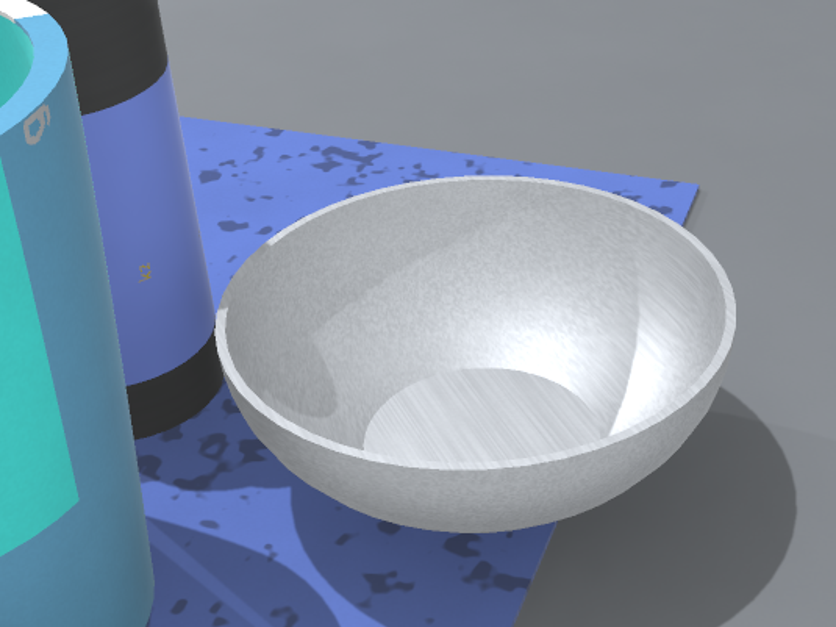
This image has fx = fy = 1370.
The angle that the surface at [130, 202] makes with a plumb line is 0°.
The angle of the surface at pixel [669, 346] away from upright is 38°.
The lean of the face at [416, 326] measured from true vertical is 49°.
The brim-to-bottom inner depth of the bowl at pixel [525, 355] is 36 millimetres.
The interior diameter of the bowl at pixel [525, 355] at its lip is 99 millimetres.
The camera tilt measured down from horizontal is 34°.
